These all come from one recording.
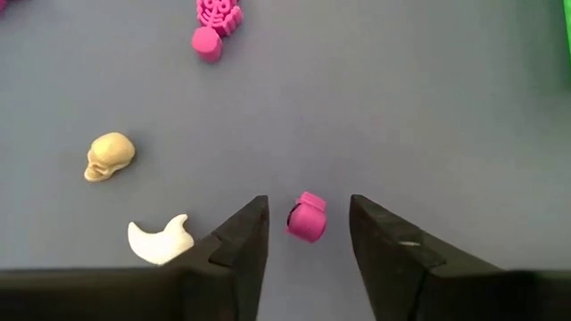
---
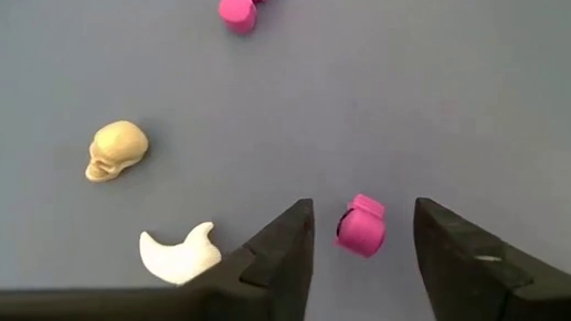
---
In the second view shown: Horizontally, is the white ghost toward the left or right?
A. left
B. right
A
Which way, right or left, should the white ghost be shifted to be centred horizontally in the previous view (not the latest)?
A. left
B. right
B
